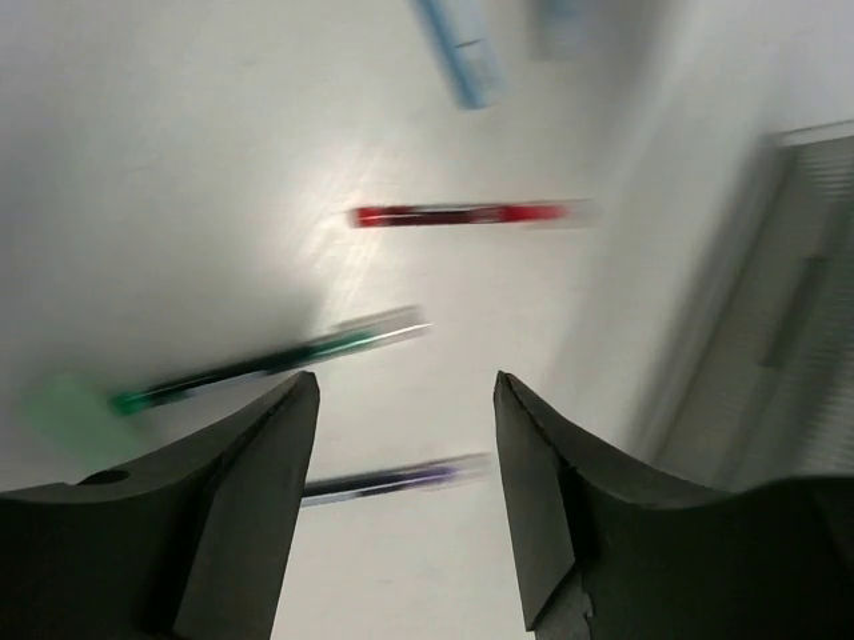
From fingertips to the green pen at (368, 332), what's the distance in centimeters?

About 11.3 cm

